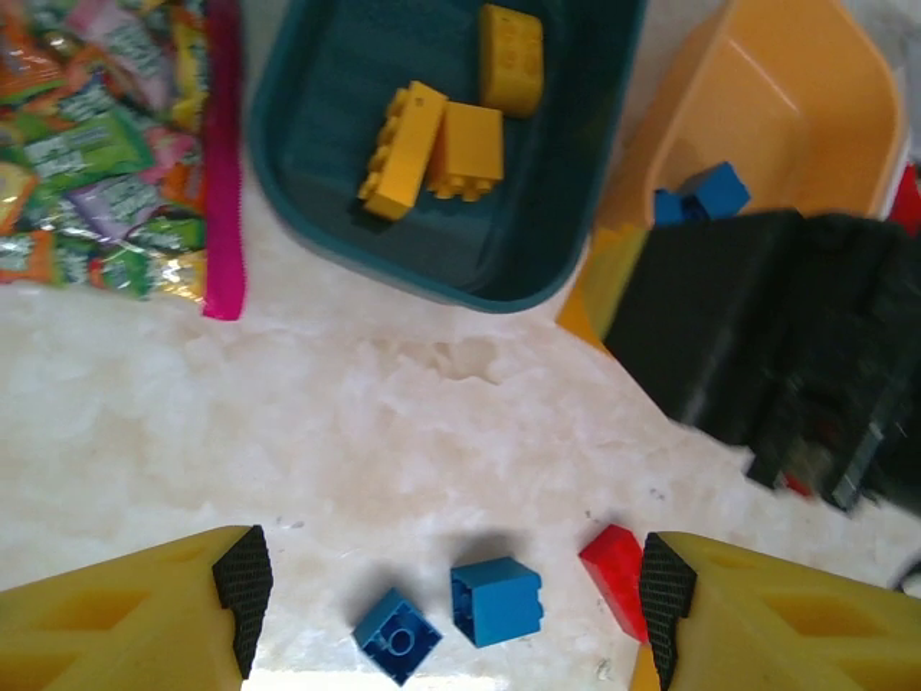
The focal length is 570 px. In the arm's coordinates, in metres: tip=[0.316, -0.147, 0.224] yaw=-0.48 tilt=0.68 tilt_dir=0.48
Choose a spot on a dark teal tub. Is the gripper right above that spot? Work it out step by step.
Dark teal tub: at (500, 252)
Going straight down, the gripper lands at: (279, 448)
Error right in the picture ≈ 0.120 m
Error up in the picture ≈ 0.112 m
Picture right, in the arm's axes = (cos(yaw), sin(yaw)) = (cos(-0.48), sin(-0.48)) = (0.887, -0.462)
Picture up, in the arm's axes = (-sin(yaw), cos(yaw)) = (0.462, 0.887)
Move = error right × picture right + error up × picture up = 0.120 × (0.887, -0.462) + 0.112 × (0.462, 0.887) = (0.158, 0.044) m
Goal = tip + move = (0.316, -0.147) + (0.158, 0.044) = (0.474, -0.103) m
Length of the move = √(0.158² + 0.044²) = 0.164 m
Lined up (within 0.02 m)? 0.164 ≥ 0.02, so no
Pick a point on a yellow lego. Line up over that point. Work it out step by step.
Yellow lego: at (389, 193)
Going straight down, the gripper lands at: (279, 448)
Error right in the picture ≈ 0.044 m
Error up in the picture ≈ 0.126 m
Picture right, in the arm's axes = (cos(yaw), sin(yaw)) = (cos(-0.48), sin(-0.48)) = (0.887, -0.462)
Picture up, in the arm's axes = (-sin(yaw), cos(yaw)) = (0.462, 0.887)
Move = error right × picture right + error up × picture up = 0.044 × (0.887, -0.462) + 0.126 × (0.462, 0.887) = (0.097, 0.091) m
Goal = tip + move = (0.316, -0.147) + (0.097, 0.091) = (0.413, -0.056) m
Length of the move = √(0.097² + 0.091²) = 0.133 m
Lined up before the move (within 0.02 m)? 0.133 ≥ 0.02, so no
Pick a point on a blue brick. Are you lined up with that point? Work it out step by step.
Blue brick: at (395, 634)
Going straight down, the gripper lands at: (279, 448)
Error right in the picture ≈ 0.055 m
Error up in the picture ≈ -0.091 m
Picture right, in the arm's axes = (cos(yaw), sin(yaw)) = (cos(-0.48), sin(-0.48)) = (0.887, -0.462)
Picture up, in the arm's axes = (-sin(yaw), cos(yaw)) = (0.462, 0.887)
Move = error right × picture right + error up × picture up = 0.055 × (0.887, -0.462) + (-0.091) × (0.462, 0.887) = (0.007, -0.106) m
Goal = tip + move = (0.316, -0.147) + (0.007, -0.106) = (0.323, -0.253) m
Length of the move = √(0.007² + (-0.106)²) = 0.106 m
Lined up (within 0.02 m)? 0.106 ≥ 0.02, so no
